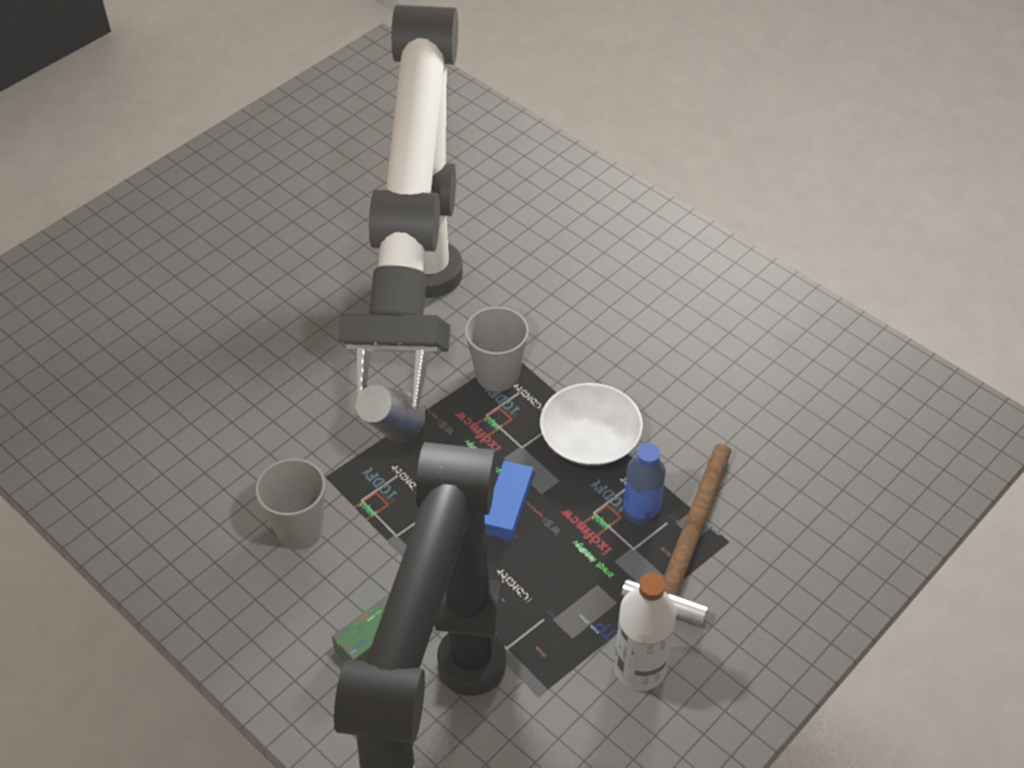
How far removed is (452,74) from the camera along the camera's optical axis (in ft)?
8.216

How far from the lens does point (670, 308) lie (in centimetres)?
213.5

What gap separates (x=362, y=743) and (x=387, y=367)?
0.884 m

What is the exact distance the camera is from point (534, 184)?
231.6 centimetres

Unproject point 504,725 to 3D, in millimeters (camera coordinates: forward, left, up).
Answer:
(1691, 9, -421)

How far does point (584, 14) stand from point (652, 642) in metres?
2.618

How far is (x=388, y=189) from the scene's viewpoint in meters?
1.838

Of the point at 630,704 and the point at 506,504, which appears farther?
the point at 506,504

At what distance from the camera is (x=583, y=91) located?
3653 millimetres

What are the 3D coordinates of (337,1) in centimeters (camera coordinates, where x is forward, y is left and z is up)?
(391.1, 49.7, 109.0)

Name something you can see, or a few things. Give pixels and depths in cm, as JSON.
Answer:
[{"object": "bottle", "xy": [644, 634], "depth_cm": 161.3}, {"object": "cup", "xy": [497, 337], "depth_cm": 203.6}]

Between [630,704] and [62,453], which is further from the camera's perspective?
[62,453]

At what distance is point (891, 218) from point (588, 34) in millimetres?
1024

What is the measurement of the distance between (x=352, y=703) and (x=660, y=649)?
532mm

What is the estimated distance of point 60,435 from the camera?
1.978 m

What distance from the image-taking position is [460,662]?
168.9 cm

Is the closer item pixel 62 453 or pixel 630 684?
pixel 630 684

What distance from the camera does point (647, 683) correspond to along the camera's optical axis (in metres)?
1.707
